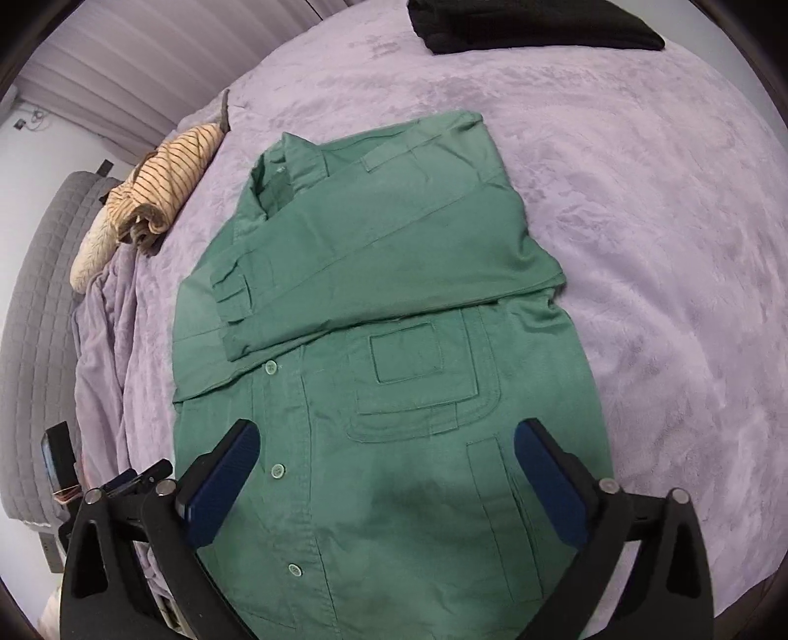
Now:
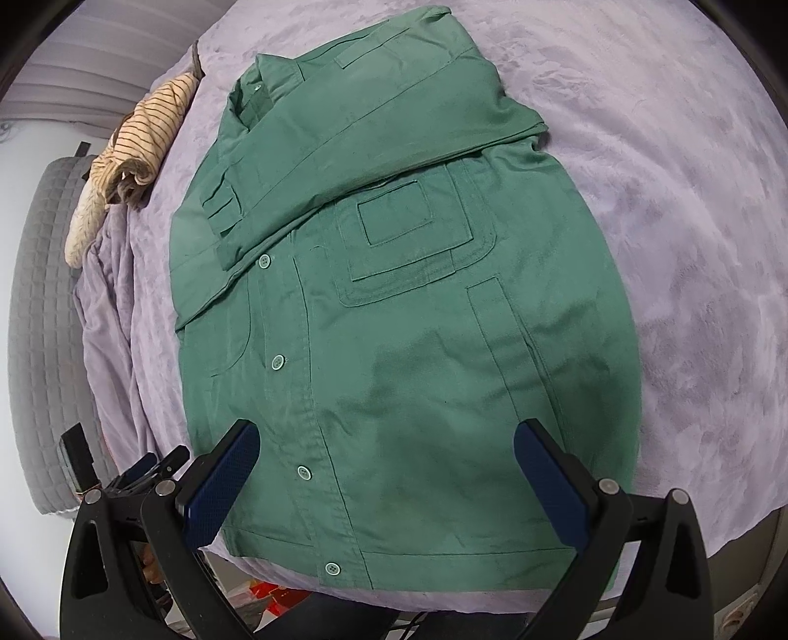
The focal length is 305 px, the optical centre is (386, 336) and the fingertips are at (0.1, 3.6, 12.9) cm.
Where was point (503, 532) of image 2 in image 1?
[476, 636]
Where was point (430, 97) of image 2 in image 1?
[453, 228]
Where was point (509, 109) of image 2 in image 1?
[531, 256]
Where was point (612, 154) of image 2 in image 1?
[622, 307]
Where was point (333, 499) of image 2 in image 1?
[321, 596]
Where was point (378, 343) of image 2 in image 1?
[378, 482]
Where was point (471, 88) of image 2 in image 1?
[495, 227]
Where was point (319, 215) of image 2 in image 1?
[331, 337]
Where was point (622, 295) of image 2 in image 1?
[607, 454]
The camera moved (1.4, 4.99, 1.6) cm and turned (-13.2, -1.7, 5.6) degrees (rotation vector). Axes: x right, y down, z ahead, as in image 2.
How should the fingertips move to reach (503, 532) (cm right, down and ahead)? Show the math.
Match in image 1: (476, 636)
Lens distortion: too large to triangulate
Estimated depth ≈ 16.0 cm
Right of the camera ≈ 7.7 cm
Down from the camera ≈ 13.0 cm
From the fingertips = (right, down, depth) − fingertips = (7.7, 13.0, 16.0) − (0.1, 3.6, 12.9) = (7.6, 9.4, 3.1) cm
If I closed now, would that point be between the fingertips? no
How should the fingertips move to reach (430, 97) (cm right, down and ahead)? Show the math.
Match in image 1: (453, 228)
Lens distortion: too large to triangulate
Estimated depth ≈ 18.8 cm
Right of the camera ≈ 3.6 cm
Down from the camera ≈ -19.4 cm
From the fingertips = (right, down, depth) − fingertips = (3.6, -19.4, 18.8) − (0.1, 3.6, 12.9) = (3.5, -23.0, 5.9) cm
If I closed now, would that point be between the fingertips? no
